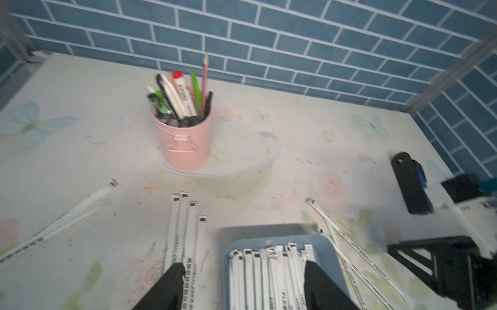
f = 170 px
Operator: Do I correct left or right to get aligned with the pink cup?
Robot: left
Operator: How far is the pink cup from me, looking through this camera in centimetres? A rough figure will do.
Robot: 29
